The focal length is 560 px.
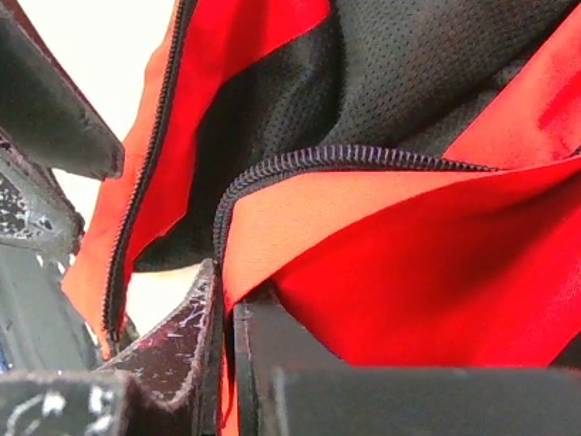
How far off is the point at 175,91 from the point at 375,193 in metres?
0.085

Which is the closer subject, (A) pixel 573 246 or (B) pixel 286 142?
(A) pixel 573 246

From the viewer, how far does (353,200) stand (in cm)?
11.6

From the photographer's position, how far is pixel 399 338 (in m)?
0.142

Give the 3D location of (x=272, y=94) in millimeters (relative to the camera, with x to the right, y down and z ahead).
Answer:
(-7, -46, 206)

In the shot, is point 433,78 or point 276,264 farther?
point 433,78

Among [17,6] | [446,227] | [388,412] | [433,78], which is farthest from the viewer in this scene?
[433,78]

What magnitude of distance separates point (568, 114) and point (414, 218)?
6.5 cm

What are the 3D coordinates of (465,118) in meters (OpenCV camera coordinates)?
(0.060, -0.034, 0.196)

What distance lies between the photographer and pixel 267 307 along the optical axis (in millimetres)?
111

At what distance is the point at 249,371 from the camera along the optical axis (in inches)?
3.16

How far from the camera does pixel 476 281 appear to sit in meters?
0.145

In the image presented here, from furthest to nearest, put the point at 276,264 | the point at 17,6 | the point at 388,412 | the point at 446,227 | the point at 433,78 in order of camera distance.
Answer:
the point at 433,78 > the point at 17,6 > the point at 446,227 > the point at 276,264 > the point at 388,412

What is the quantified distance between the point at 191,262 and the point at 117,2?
0.739ft

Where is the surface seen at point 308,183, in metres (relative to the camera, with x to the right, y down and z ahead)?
(0.004, -0.007, 0.122)

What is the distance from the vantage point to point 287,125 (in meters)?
0.206

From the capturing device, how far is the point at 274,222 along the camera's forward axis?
118 mm

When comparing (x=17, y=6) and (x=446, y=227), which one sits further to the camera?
(x=17, y=6)

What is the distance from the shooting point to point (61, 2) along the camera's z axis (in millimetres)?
404

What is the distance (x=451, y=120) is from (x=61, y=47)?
29.7 cm

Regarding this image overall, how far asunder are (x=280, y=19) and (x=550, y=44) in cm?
8.9

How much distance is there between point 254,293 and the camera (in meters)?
0.119
